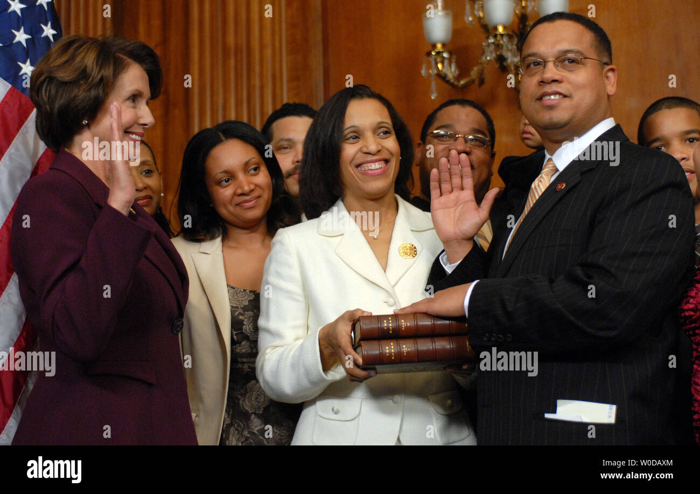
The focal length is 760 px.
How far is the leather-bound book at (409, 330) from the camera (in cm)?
213.5
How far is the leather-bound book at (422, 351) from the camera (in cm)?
212.7
